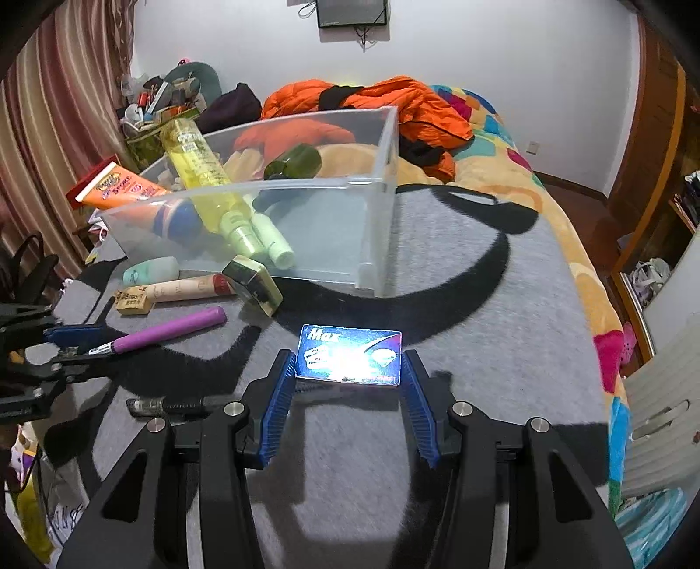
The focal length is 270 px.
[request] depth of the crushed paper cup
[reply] There isn't a crushed paper cup in this view.
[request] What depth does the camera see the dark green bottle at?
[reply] Roughly 23.1 cm from the viewpoint.
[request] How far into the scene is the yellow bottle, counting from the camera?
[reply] 19.7 cm, roughly.
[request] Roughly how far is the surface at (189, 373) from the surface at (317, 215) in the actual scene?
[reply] Straight line: 12.0 cm.
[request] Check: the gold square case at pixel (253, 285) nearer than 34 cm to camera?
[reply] Yes
